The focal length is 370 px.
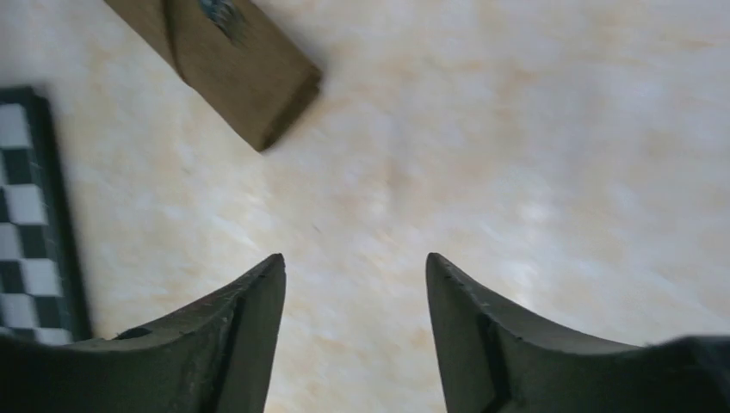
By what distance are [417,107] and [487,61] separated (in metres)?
0.059

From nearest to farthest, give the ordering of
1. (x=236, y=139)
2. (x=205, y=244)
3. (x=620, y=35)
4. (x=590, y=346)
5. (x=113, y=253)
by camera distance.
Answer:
(x=590, y=346) < (x=620, y=35) < (x=236, y=139) < (x=205, y=244) < (x=113, y=253)

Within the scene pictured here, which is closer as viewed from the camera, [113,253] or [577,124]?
[577,124]

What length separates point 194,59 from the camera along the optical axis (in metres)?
0.288

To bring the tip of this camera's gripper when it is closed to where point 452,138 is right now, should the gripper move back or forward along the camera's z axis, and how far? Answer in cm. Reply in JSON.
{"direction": "forward", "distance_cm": 13.2}

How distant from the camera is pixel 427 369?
1.036 ft

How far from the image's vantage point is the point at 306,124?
0.989 ft

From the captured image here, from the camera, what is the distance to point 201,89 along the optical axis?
0.292m

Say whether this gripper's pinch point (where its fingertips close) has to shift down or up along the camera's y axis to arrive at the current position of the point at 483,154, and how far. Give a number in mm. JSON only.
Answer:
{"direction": "up", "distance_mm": 61}

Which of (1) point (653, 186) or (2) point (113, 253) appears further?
(2) point (113, 253)

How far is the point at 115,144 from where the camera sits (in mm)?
341

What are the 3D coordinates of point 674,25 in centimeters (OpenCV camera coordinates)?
(20.2, -12.0, 24.1)

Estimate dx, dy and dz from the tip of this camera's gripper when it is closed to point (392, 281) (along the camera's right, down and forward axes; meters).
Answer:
(0.026, 0.040, 0.160)

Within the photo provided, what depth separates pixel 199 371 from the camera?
0.217 ft

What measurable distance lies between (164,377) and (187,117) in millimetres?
313

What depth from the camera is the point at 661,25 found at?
0.242m

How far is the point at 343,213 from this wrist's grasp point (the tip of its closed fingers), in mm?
160

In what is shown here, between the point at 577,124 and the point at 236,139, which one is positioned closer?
the point at 577,124

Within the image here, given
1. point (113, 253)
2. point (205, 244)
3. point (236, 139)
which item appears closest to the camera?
point (236, 139)

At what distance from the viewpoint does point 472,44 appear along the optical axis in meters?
0.267

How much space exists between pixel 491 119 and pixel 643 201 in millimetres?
122

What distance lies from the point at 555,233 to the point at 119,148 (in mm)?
382

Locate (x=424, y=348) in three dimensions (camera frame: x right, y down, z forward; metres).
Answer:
(0.050, 0.118, 0.313)

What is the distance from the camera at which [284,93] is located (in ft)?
0.891

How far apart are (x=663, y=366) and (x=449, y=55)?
270mm

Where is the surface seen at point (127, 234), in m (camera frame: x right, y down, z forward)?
(-0.228, 0.024, 0.354)

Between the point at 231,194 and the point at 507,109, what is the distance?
0.773 feet
